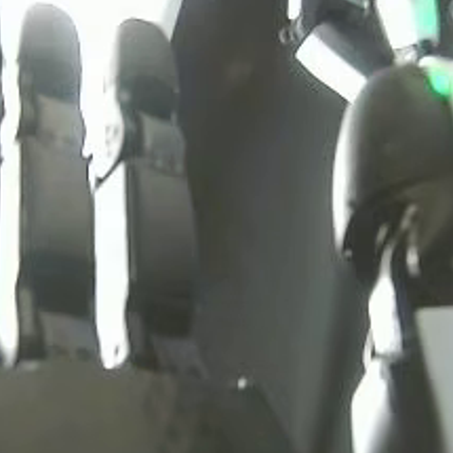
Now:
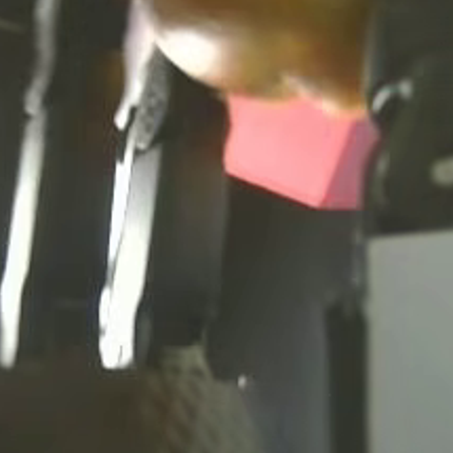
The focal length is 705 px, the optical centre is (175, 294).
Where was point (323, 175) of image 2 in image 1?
out of view
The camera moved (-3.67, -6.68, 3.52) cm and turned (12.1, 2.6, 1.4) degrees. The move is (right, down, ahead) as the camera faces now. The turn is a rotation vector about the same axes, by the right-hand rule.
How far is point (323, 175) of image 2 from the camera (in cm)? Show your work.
In image 1: out of view, so can't triangulate
Depth by eye ≈ 39.1 cm
